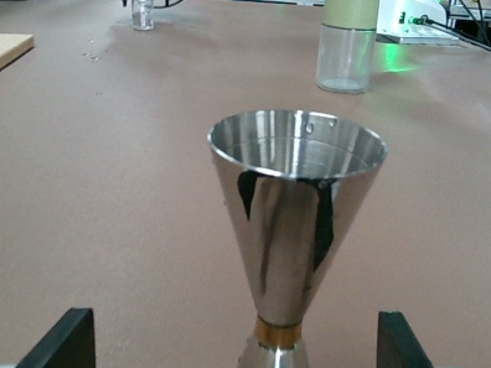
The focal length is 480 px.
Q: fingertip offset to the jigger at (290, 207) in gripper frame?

Right: 0.016 meters, up: 0.050 meters and back: 0.046 meters.

